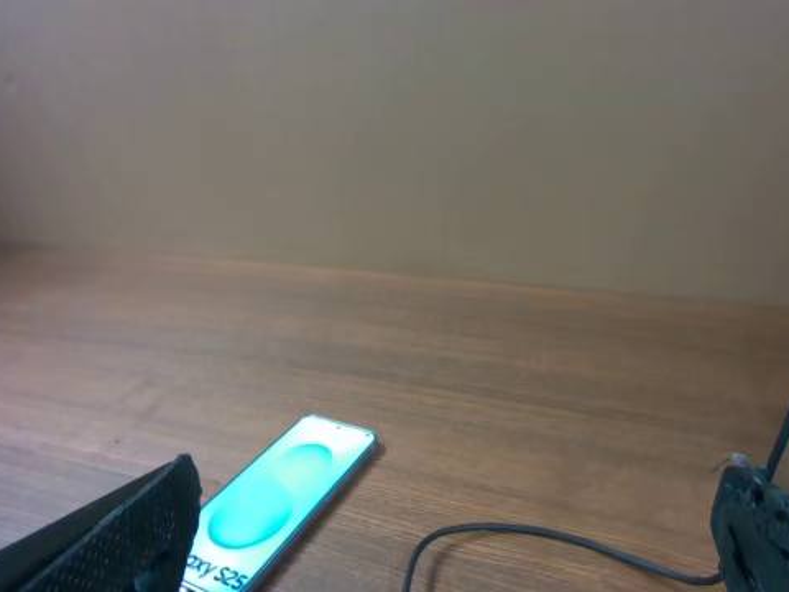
1. am i left of the phone
(Y/N)
N.
2. How far should the end effector advance along its axis to be level with the phone?
16.4 centimeters.
3. I'm the arm. In my wrist camera, how far is the phone above or below where I'm pointing?
18.5 centimeters down.
